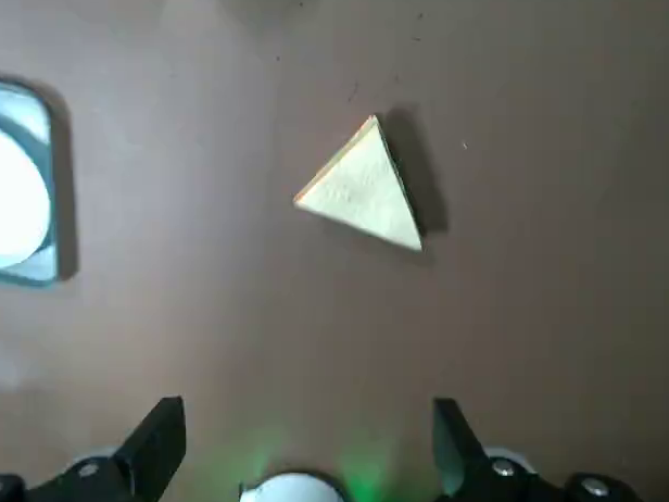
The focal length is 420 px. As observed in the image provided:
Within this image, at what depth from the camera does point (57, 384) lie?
0.621 metres

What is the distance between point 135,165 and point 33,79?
0.446ft

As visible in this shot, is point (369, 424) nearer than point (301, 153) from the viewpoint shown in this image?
No

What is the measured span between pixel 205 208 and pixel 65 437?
469mm

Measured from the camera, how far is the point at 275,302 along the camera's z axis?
0.547 metres

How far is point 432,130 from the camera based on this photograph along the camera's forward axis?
0.458m

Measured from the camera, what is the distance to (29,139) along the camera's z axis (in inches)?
18.94

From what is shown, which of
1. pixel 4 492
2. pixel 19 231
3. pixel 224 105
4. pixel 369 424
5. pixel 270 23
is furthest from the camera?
pixel 369 424

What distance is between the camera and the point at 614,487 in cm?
9.0

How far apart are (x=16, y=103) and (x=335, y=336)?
1.509 ft

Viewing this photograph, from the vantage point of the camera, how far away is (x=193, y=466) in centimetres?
66.7

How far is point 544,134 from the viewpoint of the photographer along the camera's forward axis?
1.477 ft

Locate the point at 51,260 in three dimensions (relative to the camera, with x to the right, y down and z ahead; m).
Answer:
(-0.361, 0.012, 0.532)

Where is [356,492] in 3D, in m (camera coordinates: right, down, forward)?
(0.035, 0.387, 0.664)

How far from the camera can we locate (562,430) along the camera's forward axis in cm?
59.3

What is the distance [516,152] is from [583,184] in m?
0.086

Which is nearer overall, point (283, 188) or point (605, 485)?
point (605, 485)

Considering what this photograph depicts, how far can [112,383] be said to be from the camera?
61.4 centimetres

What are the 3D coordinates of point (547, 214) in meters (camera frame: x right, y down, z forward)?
(0.245, -0.042, 0.482)

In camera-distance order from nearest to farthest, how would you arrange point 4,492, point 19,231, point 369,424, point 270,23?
point 4,492 → point 270,23 → point 19,231 → point 369,424

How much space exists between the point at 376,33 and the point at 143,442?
42.7cm

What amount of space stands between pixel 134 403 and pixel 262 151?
0.433 metres

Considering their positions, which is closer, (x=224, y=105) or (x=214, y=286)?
(x=224, y=105)
